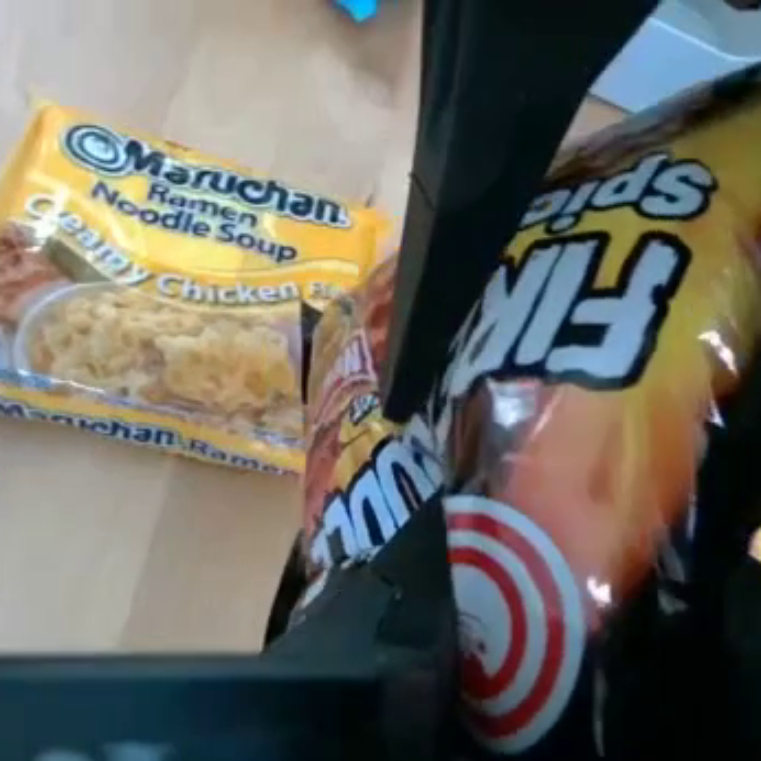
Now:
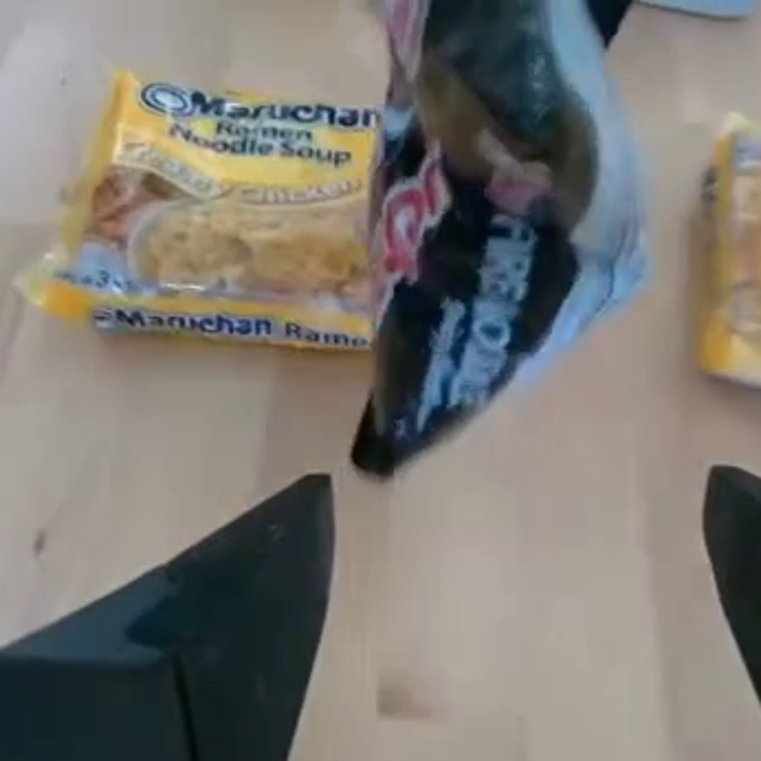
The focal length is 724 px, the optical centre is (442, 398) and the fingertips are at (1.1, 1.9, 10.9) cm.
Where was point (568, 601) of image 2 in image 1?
out of view
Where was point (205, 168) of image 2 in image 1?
[126, 243]
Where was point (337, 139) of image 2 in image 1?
[284, 230]
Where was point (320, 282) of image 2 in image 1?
[237, 406]
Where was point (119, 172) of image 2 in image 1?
[22, 234]
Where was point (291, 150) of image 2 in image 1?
[230, 236]
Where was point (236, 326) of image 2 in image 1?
[133, 433]
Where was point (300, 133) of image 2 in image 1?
[244, 215]
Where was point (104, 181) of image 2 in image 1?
[1, 240]
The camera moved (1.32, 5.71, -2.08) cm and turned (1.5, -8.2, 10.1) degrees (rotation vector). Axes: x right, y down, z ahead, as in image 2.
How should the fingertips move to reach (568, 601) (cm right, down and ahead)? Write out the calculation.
Same point in image 1: out of view, so can't triangulate
Depth ≈ 23.6 cm
Right of the camera = (x - centre x) * depth / focal length = (568 - 442) * 23.6 / 724 = 4.1 cm
Down from the camera = (y - centre y) * depth / focal length = (601 - 398) * 23.6 / 724 = 6.6 cm
From the fingertips = (right, down, depth) - fingertips = (4.1, 6.6, 23.6) - (1.1, 1.9, 10.9) = (3.0, 4.7, 12.7) cm
If I closed now, would that point be between the fingertips? no
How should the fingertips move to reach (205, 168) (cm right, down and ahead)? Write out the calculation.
Same point in image 1: (126, 243)
Lens distortion: small
Without the rotation = (126, 243) rotated by (-1.5, 8.2, -10.1) degrees = (224, 316)
Parallax in y = 316 - 168 = 148 px
Pixels from centre = 316 - 398 = -82 px
Depth = (focal length * move down - pixels from centre * move ahead) / parallax = (724 * 5.71 - (-82) * (-2.08)) / 148 = (4134.04 - 170.56) / 148 = 3963.48 / 148 = 26.8 cm
Right of the camera = (x - centre x) * depth / focal length = (205 - 442) * 26.8 / 724 = -8.8 cm
Down from the camera = (y - centre y) * depth / focal length = (168 - 398) * 26.8 / 724 = -8.5 cm
From the fingertips = (right, down, depth) - fingertips = (-8.8, -8.5, 26.8) - (1.1, 1.9, 10.9) = (-9.9, -10.4, 15.9) cm
If I closed now, would that point be between the fingertips? no
